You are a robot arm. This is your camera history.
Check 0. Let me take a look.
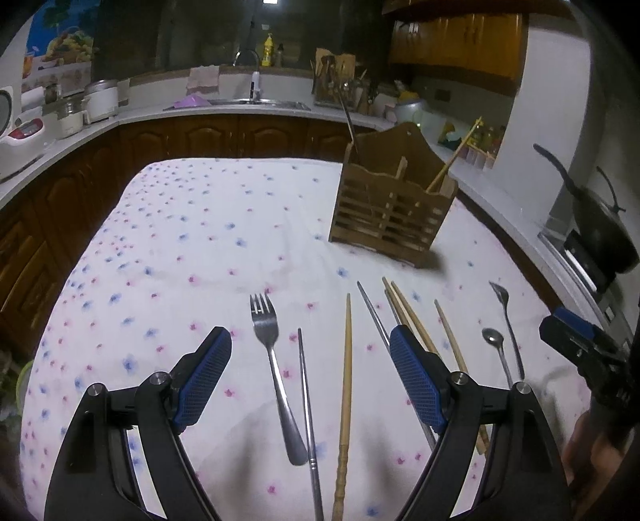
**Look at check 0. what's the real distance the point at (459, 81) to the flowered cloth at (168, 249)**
174.5 cm

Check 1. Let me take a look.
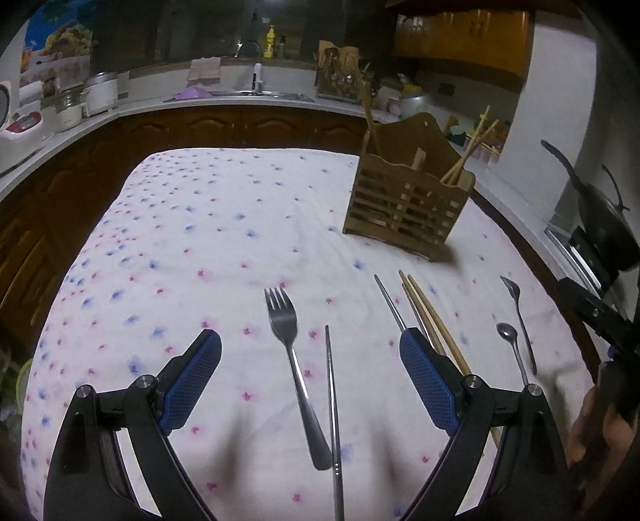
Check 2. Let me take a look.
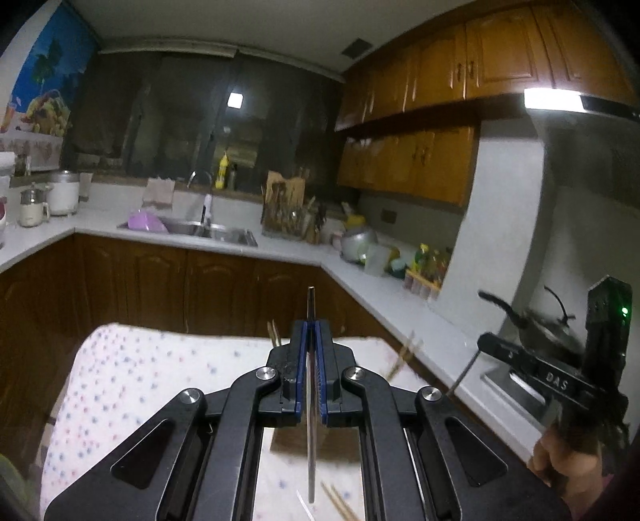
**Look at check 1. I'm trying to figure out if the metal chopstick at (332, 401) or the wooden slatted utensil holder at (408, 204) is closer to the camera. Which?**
the metal chopstick

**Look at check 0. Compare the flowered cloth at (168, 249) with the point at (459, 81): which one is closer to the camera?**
the flowered cloth at (168, 249)

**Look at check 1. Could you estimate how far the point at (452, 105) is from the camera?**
116.6 cm

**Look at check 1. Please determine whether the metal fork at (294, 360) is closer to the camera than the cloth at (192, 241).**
yes

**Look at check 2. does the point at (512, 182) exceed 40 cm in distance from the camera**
yes

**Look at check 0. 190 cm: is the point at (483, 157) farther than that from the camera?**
no

